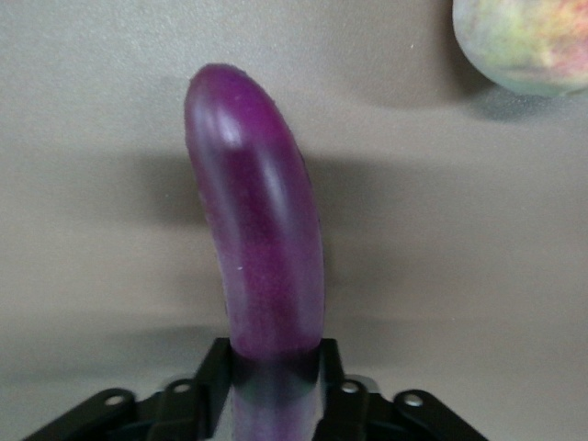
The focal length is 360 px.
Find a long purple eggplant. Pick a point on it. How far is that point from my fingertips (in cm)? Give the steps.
Where the fingertips would meet: pixel (274, 359), depth ≈ 16.4 cm
Long purple eggplant: pixel (250, 170), depth ≈ 11.2 cm
Ahead = object depth − fingertip depth = 11.2 − 16.4 = -5.2 cm
Right of the fingertips ≈ -0.4 cm
Down from the fingertips ≈ -7.9 cm
Total distance = √(ahead² + right² + down²) = √((-5.2)² + (-0.4)² + (-7.9)²) = 9.5 cm
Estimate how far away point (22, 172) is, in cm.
13.4
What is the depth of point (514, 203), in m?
0.17
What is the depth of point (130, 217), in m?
0.15
